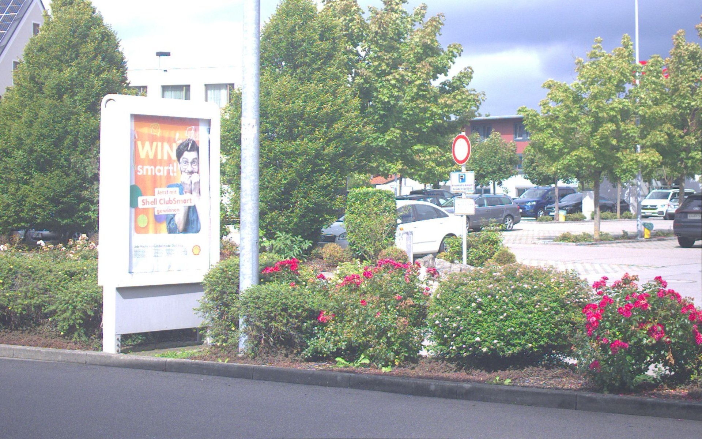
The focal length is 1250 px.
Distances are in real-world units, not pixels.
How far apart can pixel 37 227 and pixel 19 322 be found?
2101cm

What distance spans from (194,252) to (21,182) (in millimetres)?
20543

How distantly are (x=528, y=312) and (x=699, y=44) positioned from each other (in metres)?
34.0

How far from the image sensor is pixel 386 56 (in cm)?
3116

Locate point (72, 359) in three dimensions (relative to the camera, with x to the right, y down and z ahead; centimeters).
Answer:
(-268, 139, 1216)

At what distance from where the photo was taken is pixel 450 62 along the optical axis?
31.1 metres

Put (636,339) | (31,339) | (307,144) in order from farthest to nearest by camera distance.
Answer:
(307,144) → (31,339) → (636,339)

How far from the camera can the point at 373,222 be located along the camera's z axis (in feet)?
83.3

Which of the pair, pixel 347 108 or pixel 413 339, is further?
pixel 347 108

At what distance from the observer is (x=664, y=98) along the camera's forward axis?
1658 inches

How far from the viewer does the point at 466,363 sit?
35.3 feet

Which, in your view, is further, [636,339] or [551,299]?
[551,299]

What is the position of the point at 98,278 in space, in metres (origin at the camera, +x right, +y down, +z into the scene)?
(-2.84, 0.72, 14.22)

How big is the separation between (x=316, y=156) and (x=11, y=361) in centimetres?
1436

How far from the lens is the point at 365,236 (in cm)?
2493

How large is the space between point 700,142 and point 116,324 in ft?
104

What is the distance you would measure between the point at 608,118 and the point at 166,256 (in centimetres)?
2671

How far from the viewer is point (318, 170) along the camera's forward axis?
26.4 metres

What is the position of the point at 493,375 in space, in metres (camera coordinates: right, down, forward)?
(1.20, 1.32, 10.35)

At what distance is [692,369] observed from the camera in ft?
31.1

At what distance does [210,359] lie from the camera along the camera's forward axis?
469 inches

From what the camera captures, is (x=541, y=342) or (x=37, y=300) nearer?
(x=541, y=342)

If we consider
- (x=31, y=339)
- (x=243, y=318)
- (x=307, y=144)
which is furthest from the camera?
(x=307, y=144)
